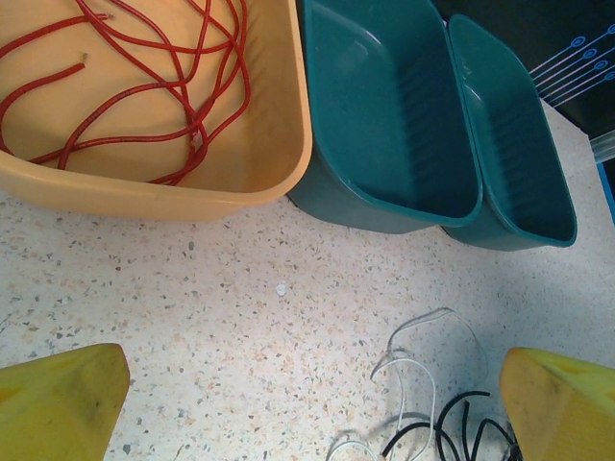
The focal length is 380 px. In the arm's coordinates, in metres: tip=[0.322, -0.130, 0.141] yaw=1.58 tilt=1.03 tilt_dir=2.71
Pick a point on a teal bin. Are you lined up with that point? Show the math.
Teal bin: pixel (528, 211)
Spot straight below the gripper: (168, 378)
Offset right in the picture ≈ 0.358 m
Offset up in the picture ≈ 0.183 m
Picture right, in the arm's axes = (cos(yaw), sin(yaw)) = (cos(1.58), sin(1.58)) = (-0.009, 1.000)
Picture up, in the arm's axes = (-sin(yaw), cos(yaw)) = (-1.000, -0.009)
Move = offset right × picture right + offset up × picture up = 0.358 × (-0.009, 1.000) + 0.183 × (-1.000, -0.009) = (-0.186, 0.356) m
Goal = tip + move = (0.322, -0.130) + (-0.186, 0.356) = (0.136, 0.226) m
Distance to move = √((-0.186)² + 0.356²) = 0.402 m
Lined up (within 0.02 m)? 0.402 ≥ 0.02, so no
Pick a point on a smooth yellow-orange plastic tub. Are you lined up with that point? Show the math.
Smooth yellow-orange plastic tub: pixel (259, 157)
Spot straight below the gripper: (168, 378)
Offset right in the picture ≈ 0.029 m
Offset up in the picture ≈ 0.130 m
Picture right, in the arm's axes = (cos(yaw), sin(yaw)) = (cos(1.58), sin(1.58)) = (-0.009, 1.000)
Picture up, in the arm's axes = (-sin(yaw), cos(yaw)) = (-1.000, -0.009)
Move = offset right × picture right + offset up × picture up = 0.029 × (-0.009, 1.000) + 0.130 × (-1.000, -0.009) = (-0.130, 0.028) m
Goal = tip + move = (0.322, -0.130) + (-0.130, 0.028) = (0.192, -0.102) m
Distance to move = √((-0.130)² + 0.028²) = 0.133 m
Lined up (within 0.02 m)? 0.133 ≥ 0.02, so no
